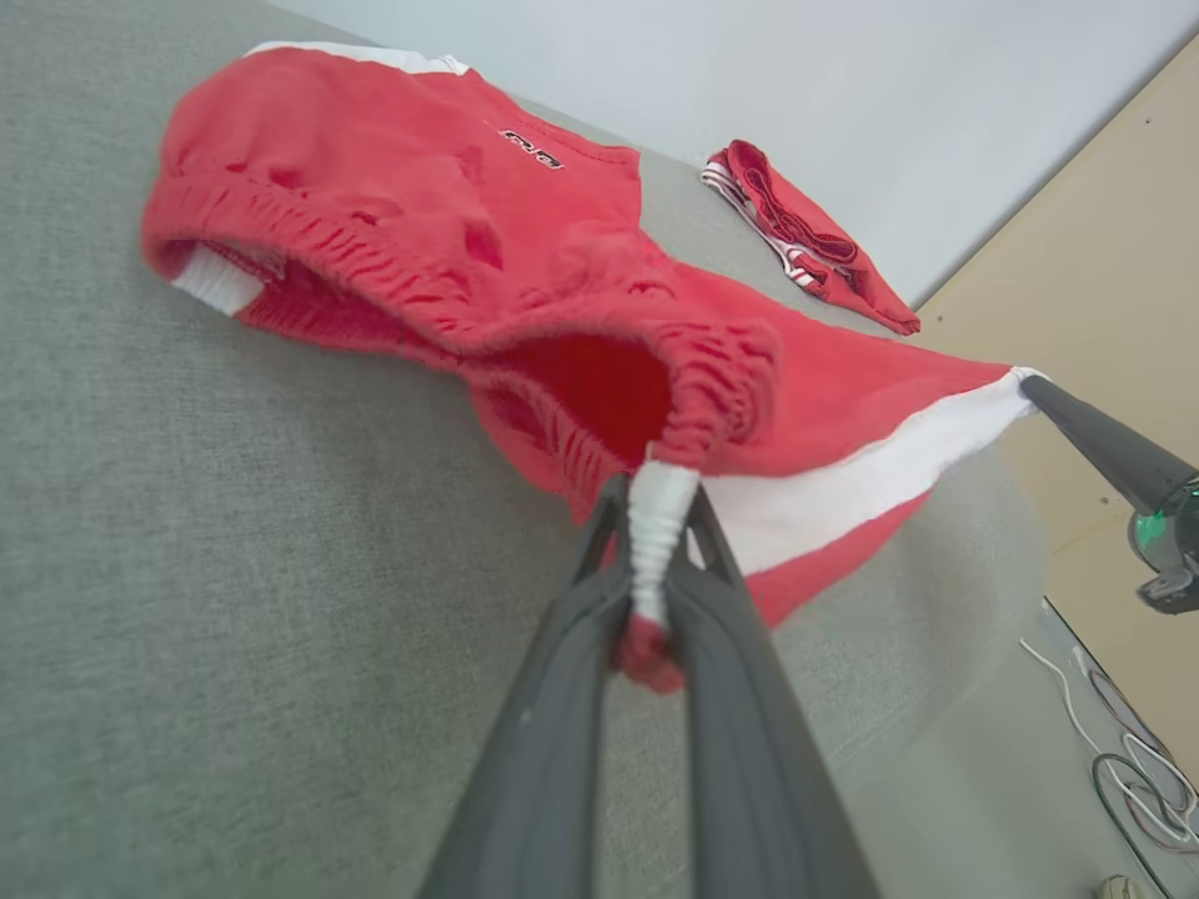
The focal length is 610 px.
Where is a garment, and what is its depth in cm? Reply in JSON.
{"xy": [831, 266], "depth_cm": 49.4}
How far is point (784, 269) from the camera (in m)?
0.483
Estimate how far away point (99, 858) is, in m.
0.100
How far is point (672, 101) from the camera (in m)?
0.703
